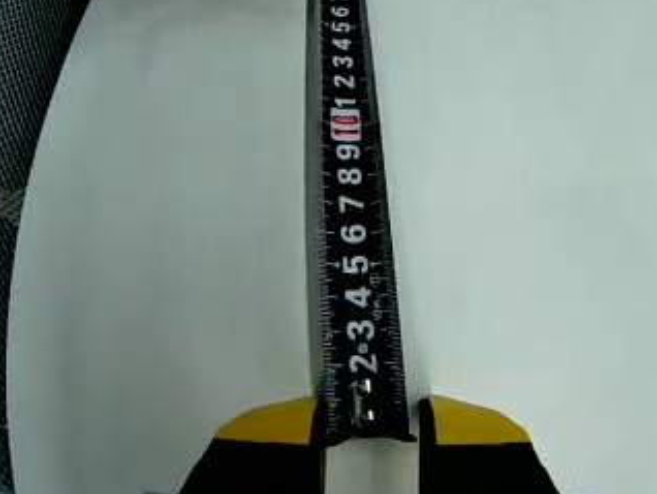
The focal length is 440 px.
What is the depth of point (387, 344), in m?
0.116
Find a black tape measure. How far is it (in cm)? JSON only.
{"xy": [364, 402], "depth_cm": 10.8}
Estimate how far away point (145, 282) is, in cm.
14.1
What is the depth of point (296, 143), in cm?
16.4
